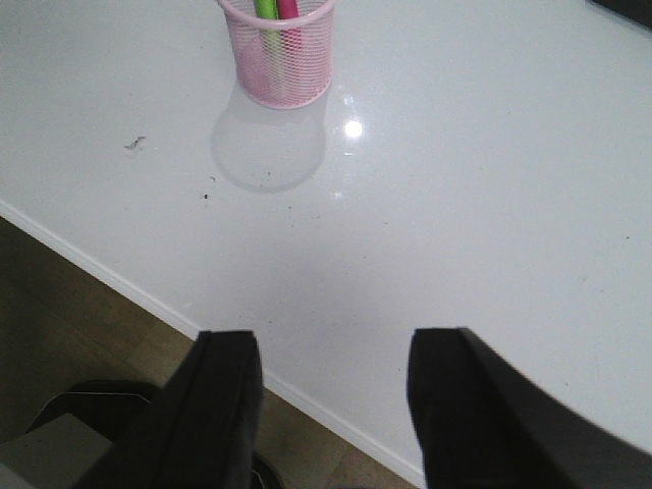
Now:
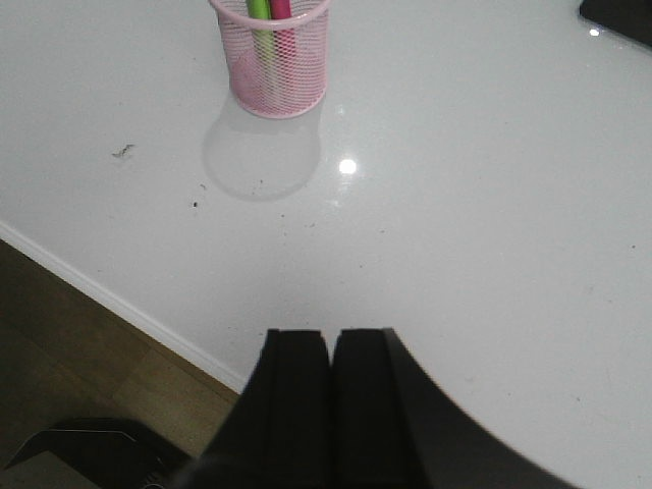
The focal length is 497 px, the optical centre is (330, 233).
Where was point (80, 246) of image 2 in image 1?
[98, 237]
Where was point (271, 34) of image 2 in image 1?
[278, 32]
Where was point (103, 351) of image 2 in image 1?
[116, 318]
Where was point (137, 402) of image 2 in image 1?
[150, 366]
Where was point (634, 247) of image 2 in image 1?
[628, 238]
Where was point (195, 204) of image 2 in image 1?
[205, 196]
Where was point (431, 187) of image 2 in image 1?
[433, 179]
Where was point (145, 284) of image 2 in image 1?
[160, 274]
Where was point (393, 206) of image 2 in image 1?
[396, 198]
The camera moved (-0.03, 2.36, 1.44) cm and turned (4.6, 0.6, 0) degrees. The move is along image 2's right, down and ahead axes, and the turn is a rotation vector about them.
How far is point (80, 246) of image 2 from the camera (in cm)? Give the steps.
Same point in image 1: (98, 237)
Lens distortion: small
With the camera's turn undone = (98, 237) rotated by (-4.6, -0.6, 0) degrees = (91, 277)
Parallax in y = 277 − 246 = 31 px
Pixels from centre = 277 − 233 = 44 px
Depth = (focal length × move down − pixels from centre × move ahead) / parallax = (497 × 2.36 − 44 × 1.44) / 31 = (1172.92 − 63.36) / 31 = 1109.56 / 31 = 35.8 cm
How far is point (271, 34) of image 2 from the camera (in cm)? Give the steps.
Same point in image 1: (278, 32)
Lens distortion: small
With the camera's turn undone = (278, 32) rotated by (-4.6, -0.6, 0) degrees = (274, 77)
Parallax in y = 77 − 34 = 43 px
Pixels from centre = 77 − 233 = -156 px
Depth = (focal length × move down − pixels from centre × move ahead) / parallax = (497 × 2.36 − (-156) × 1.44) / 43 = (1172.92 − (-224.64)) / 43 = 1397.56 / 43 = 32.5 cm
